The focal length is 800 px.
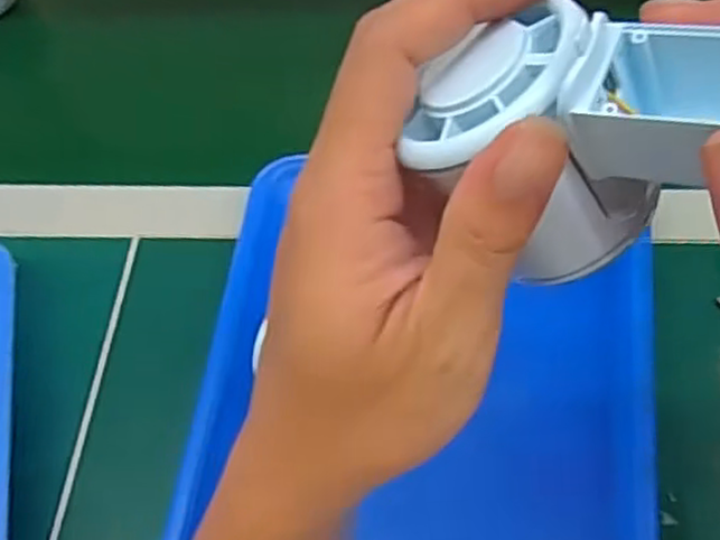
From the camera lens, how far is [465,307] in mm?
186

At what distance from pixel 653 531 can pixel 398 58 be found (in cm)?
29.6

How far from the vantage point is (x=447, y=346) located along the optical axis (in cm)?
18.9

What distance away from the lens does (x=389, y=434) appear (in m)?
0.202

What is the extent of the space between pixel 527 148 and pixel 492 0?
0.154 ft

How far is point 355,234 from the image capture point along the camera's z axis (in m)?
0.193

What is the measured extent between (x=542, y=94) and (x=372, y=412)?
0.086m

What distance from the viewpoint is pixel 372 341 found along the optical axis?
19.2 cm

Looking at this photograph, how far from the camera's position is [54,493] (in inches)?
18.66

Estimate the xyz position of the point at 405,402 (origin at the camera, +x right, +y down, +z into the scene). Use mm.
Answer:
(12, 33, 196)

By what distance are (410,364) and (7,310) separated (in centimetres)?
38.2

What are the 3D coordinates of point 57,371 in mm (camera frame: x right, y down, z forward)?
(-175, 62, 512)

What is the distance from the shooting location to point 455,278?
18.3 centimetres

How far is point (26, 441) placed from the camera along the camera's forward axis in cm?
47.4

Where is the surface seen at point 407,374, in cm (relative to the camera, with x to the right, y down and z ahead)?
(1.2, 2.6, 19.2)

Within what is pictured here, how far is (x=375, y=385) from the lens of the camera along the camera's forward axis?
0.640ft
